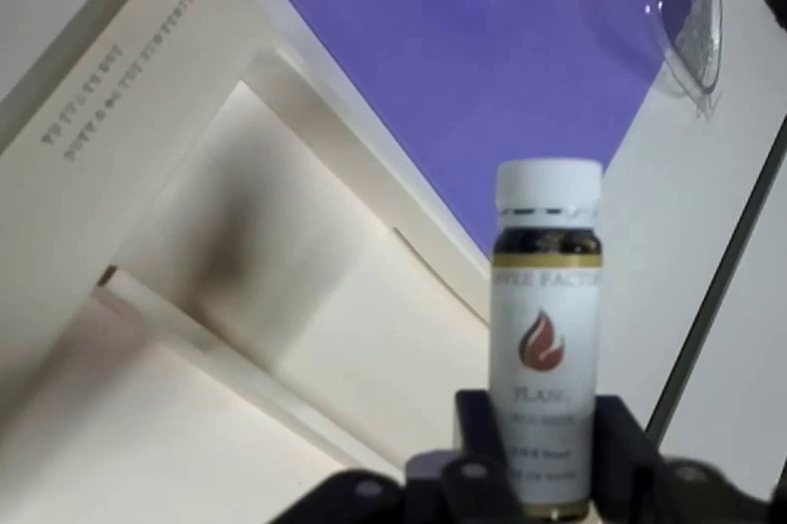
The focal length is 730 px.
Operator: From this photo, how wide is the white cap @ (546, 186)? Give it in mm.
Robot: 13 mm.
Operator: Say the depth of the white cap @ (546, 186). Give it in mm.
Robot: 147 mm.
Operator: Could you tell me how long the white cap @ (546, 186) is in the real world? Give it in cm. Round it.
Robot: 2 cm.
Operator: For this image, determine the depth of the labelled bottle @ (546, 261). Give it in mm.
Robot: 148 mm.
